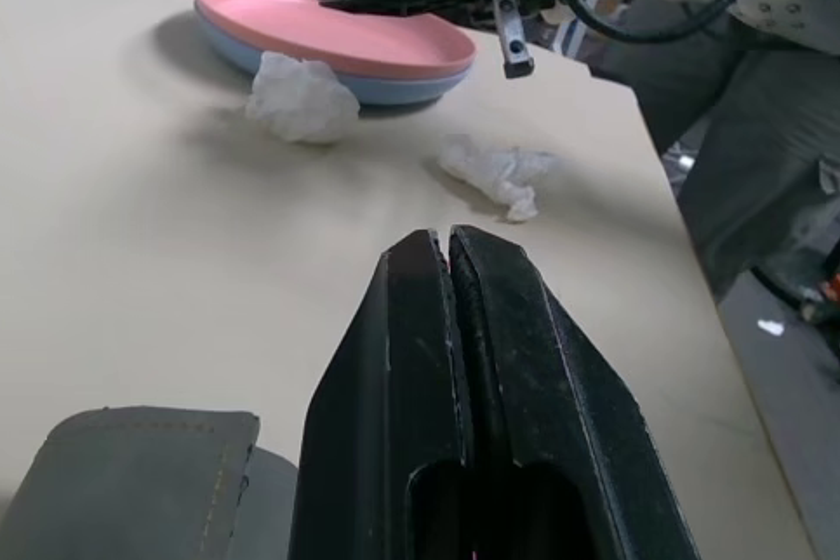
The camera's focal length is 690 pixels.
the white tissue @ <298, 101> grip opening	5.7 centimetres
